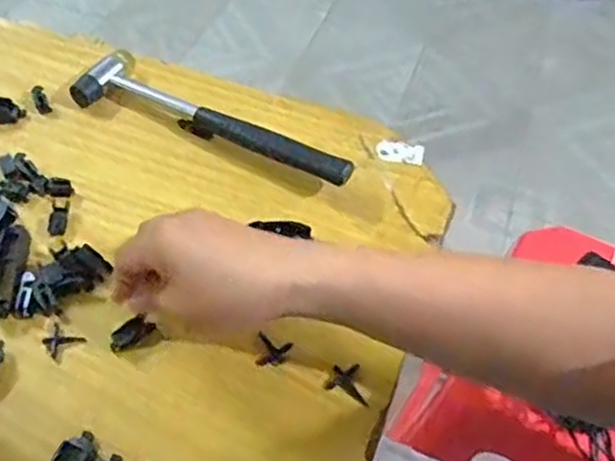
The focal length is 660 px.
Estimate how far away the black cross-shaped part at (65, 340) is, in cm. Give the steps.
Edge pixels: (50, 357), (84, 337)
Real size across the view ~ 2.4 cm
Apparent size = sqrt((84 - 50)**2 + (357 - 337)**2) = 39 px
Distance = focal length * real size / apparent size = 660 * 2.4 / 39 = 40.6 cm
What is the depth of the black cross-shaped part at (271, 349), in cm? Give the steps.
Edge pixels: (255, 362), (293, 343)
Real size across the view ~ 2.5 cm
Apparent size = sqrt((293 - 255)**2 + (362 - 343)**2) = 42 px
Distance = focal length * real size / apparent size = 660 * 2.5 / 42 = 39.3 cm
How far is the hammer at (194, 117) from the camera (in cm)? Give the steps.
Edge pixels: (76, 78), (353, 164)
Real size across the view ~ 23.2 cm
Apparent size = sqrt((353 - 76)**2 + (164 - 78)**2) = 290 px
Distance = focal length * real size / apparent size = 660 * 23.2 / 290 = 52.8 cm
